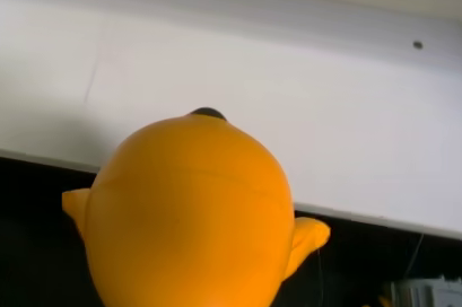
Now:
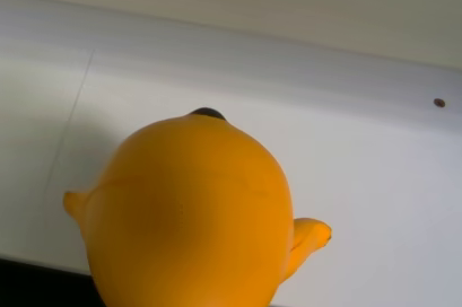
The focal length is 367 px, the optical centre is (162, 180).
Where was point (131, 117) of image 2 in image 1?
[153, 56]
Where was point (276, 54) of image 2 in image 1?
[279, 4]
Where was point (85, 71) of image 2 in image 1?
[111, 17]
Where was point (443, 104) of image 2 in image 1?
[421, 46]
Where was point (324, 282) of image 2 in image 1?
[316, 186]
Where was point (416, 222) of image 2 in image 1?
[395, 142]
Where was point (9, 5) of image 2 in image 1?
out of view
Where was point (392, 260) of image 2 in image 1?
[374, 170]
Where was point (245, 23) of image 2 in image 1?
out of view
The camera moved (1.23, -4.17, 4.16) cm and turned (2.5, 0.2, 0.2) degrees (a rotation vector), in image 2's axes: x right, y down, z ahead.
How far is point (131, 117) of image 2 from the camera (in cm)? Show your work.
In image 1: (153, 56)
Lens distortion: small
Without the rotation = (153, 56) rotated by (-2.5, -0.2, -0.2) degrees = (151, 74)
Parallax in y = 74 - 117 = -43 px
Pixels from centre = 74 - 180 = -106 px
Depth = (focal length · move down - pixels from centre · move ahead) / parallax = (367 · (-4.17) - (-106) · 4.16) / (-43) = (-1530.39 - (-440.96)) / (-43) = -1089.43 / (-43) = 25.3 cm
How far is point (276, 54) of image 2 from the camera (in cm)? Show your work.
In image 1: (279, 4)
Lens distortion: small
Without the rotation = (279, 4) rotated by (-2.5, -0.2, -0.2) degrees = (275, 23)
Parallax in y = 23 - 54 = -31 px
Pixels from centre = 23 - 180 = -157 px
Depth = (focal length · move down - pixels from centre · move ahead) / parallax = (367 · (-4.17) - (-157) · 4.16) / (-31) = (-1530.39 - (-653.12)) / (-31) = -877.27 / (-31) = 28.3 cm
